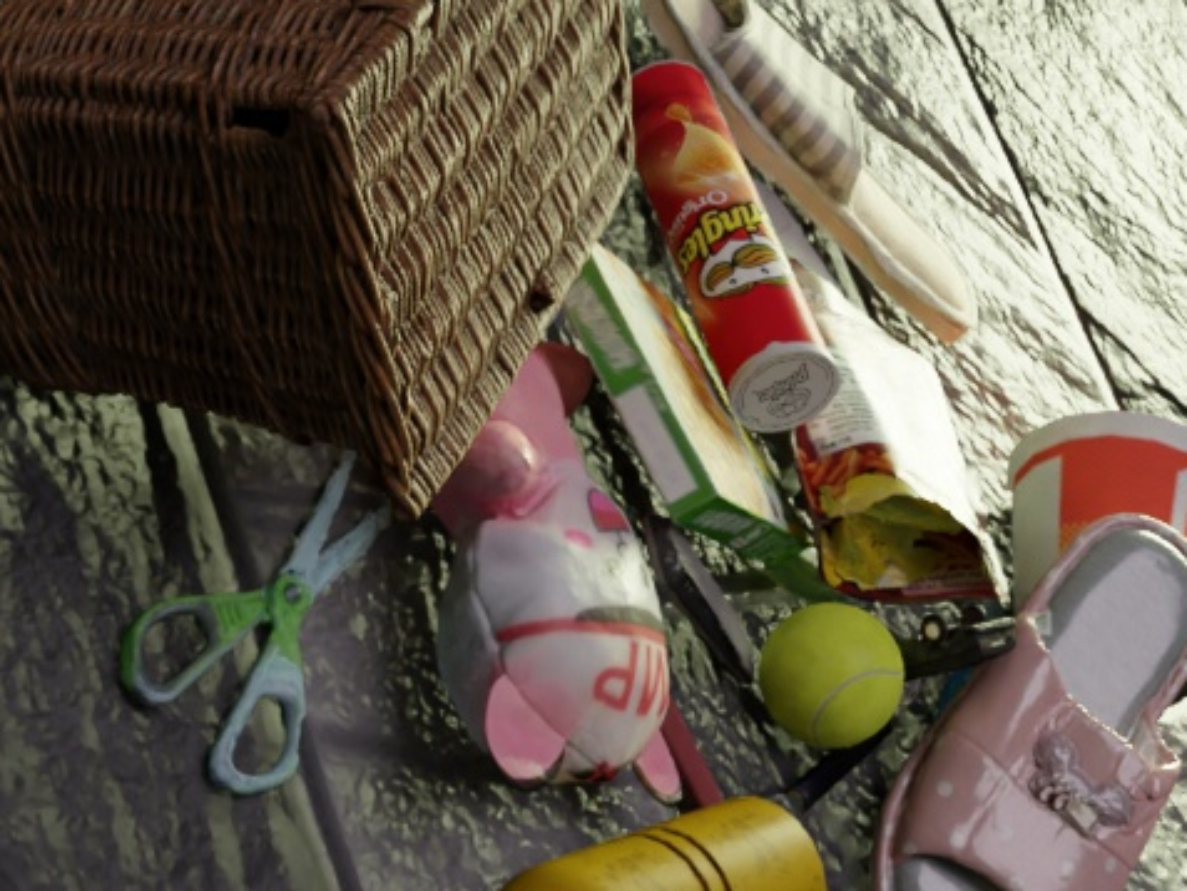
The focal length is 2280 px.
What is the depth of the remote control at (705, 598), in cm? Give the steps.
Edge pixels: (644, 517), (753, 676)
Actual span across the line of sight: about 8.3 cm
Span in the image = sqrt((753 - 644)^2 + (676 - 517)^2) = 193 px
Distance = focal length * actual span / span in the image = 2280 * 8.3 / 193 = 98.1 cm
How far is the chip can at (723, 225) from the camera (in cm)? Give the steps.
Edge pixels: (641, 68), (798, 427)
Actual span across the line of sight: about 18.8 cm
Span in the image = sqrt((798 - 641)^2 + (427 - 68)^2) = 392 px
Distance = focal length * actual span / span in the image = 2280 * 18.8 / 392 = 109.3 cm
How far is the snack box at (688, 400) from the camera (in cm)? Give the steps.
Edge pixels: (596, 245), (766, 568)
Actual span across the line of sight: about 16.1 cm
Span in the image = sqrt((766 - 596)^2 + (568 - 245)^2) = 365 px
Distance = focal length * actual span / span in the image = 2280 * 16.1 / 365 = 100.6 cm
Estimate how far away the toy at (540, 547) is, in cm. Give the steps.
Edge pixels: (537, 346), (581, 779)
Actual span across the line of sight: about 17.2 cm
Span in the image = sqrt((581 - 537)^2 + (779 - 346)^2) = 435 px
Distance = focal length * actual span / span in the image = 2280 * 17.2 / 435 = 90.2 cm
